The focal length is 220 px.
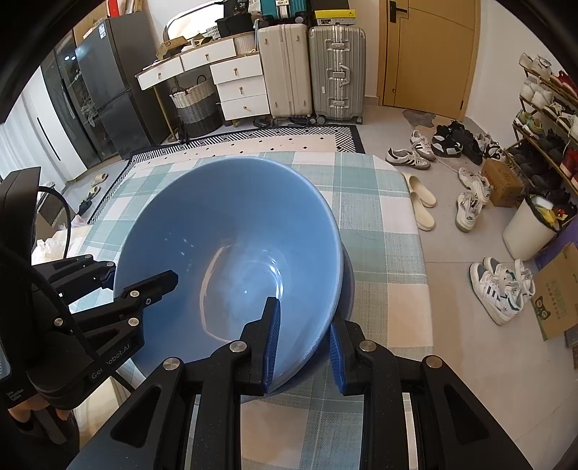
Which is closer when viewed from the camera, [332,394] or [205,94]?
[332,394]

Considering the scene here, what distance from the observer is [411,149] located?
1263 mm

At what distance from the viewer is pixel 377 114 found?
1.578m

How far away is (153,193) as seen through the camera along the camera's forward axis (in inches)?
17.07

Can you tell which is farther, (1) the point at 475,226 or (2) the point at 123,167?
(2) the point at 123,167

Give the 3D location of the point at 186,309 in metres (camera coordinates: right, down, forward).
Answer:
(-0.107, 0.057, 0.184)

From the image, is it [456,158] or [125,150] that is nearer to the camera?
[456,158]

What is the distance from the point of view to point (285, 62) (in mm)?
1093

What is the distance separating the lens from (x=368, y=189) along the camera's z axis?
36.4cm

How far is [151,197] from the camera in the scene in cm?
42.7

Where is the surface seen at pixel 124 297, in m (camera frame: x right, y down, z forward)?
(-0.127, 0.035, 0.121)

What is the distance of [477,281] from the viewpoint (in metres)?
0.673

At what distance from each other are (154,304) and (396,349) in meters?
0.256

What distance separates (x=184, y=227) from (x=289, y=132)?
149.3 cm

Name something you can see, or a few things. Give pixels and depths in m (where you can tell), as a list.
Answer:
- white bin (530, 231)
- white dresser (217, 72): 1.144 m

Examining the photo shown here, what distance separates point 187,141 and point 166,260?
191.6 cm

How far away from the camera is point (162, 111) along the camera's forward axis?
4.717 ft

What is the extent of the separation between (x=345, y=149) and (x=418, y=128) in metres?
0.801
